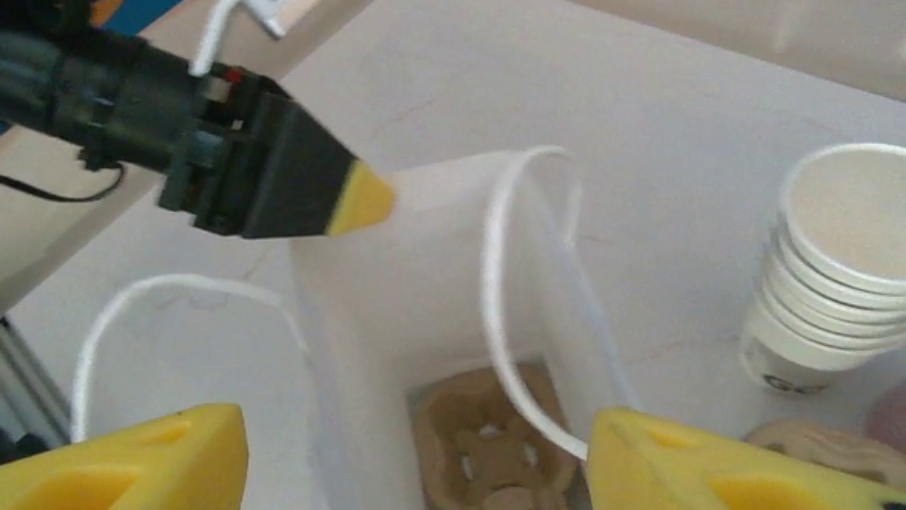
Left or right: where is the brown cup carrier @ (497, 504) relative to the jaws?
Right.

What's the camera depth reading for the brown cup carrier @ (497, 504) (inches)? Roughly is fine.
15 inches.

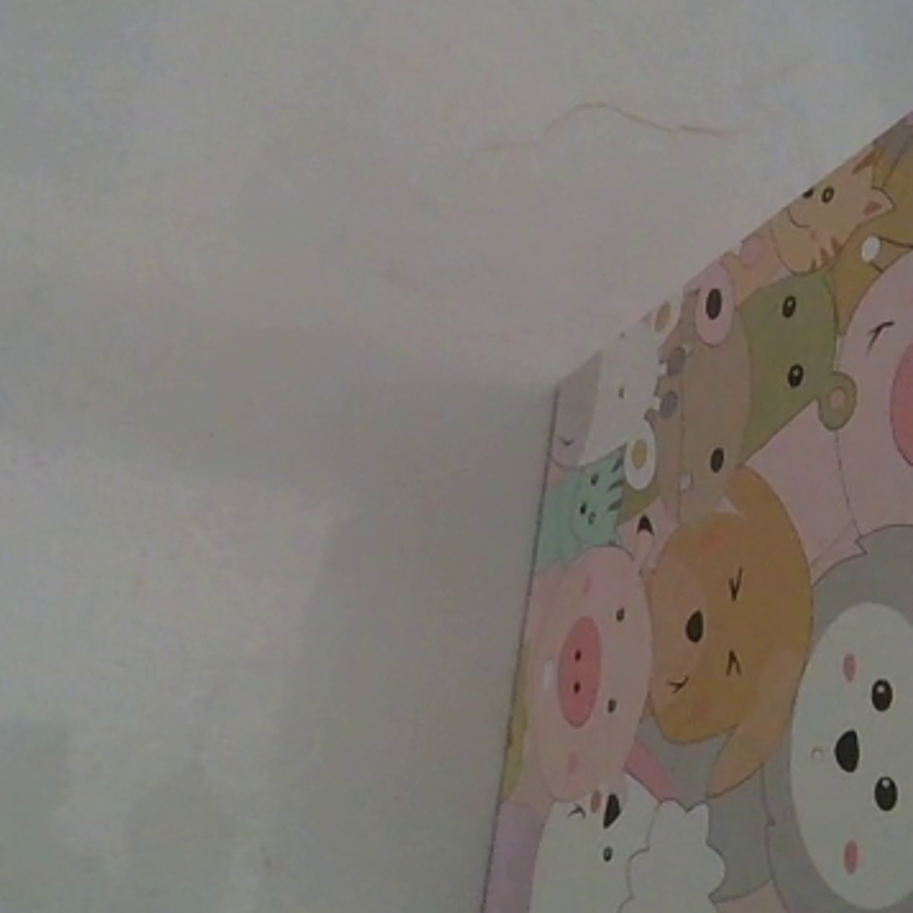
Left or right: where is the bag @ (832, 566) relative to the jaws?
Right.

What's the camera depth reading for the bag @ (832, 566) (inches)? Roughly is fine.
7 inches.

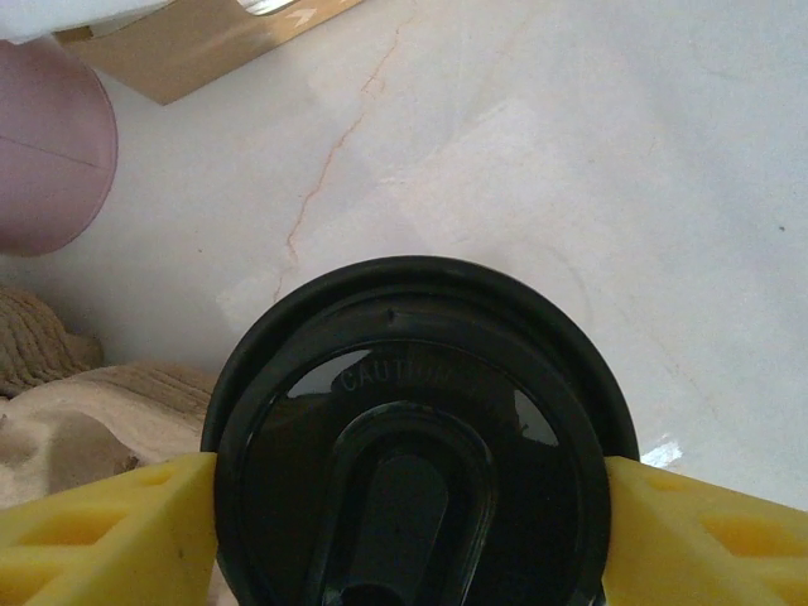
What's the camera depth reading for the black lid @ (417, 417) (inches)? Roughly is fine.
3 inches.

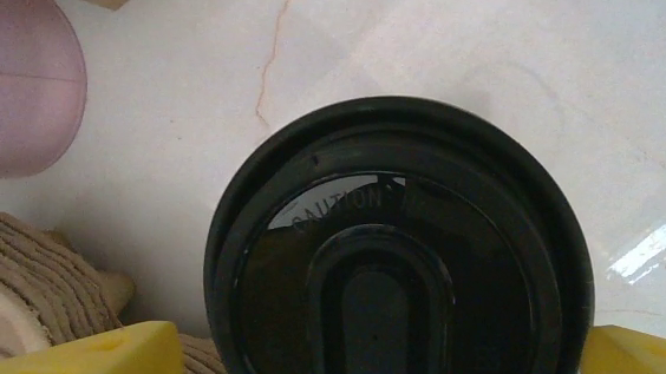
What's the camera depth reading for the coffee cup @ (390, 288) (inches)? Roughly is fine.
4 inches.

